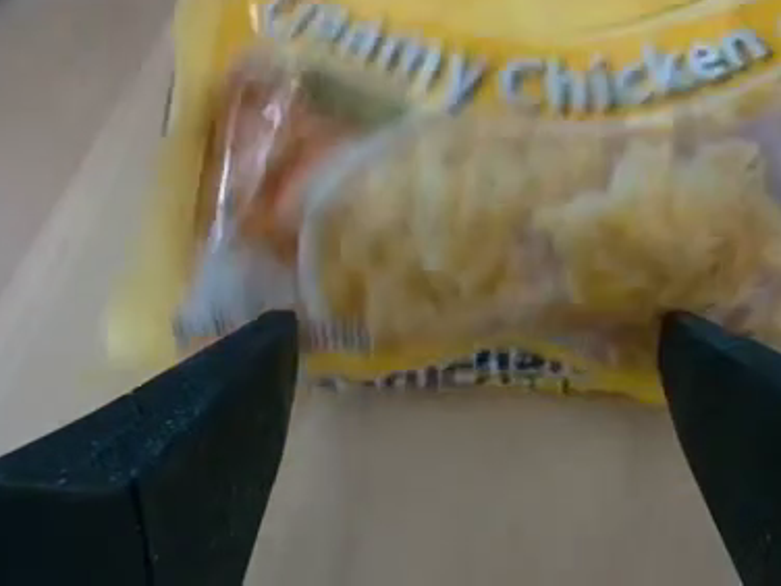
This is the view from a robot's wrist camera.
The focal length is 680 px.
The gripper tips — how far from the yellow Maruchan packet? (in mm) Number only.
39
